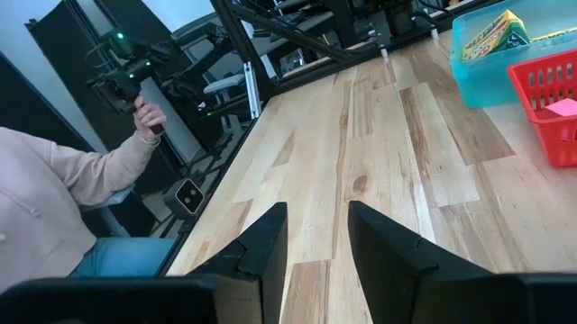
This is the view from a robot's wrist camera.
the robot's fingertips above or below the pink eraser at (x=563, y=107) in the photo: Below.
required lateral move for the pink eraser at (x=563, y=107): Right.
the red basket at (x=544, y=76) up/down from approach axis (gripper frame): 0.04 m up.
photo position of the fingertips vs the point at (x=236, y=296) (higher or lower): Higher.
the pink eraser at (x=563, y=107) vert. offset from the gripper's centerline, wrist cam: 0.01 m up.
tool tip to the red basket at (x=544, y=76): 0.32 m.
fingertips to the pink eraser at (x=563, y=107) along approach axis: 0.18 m.
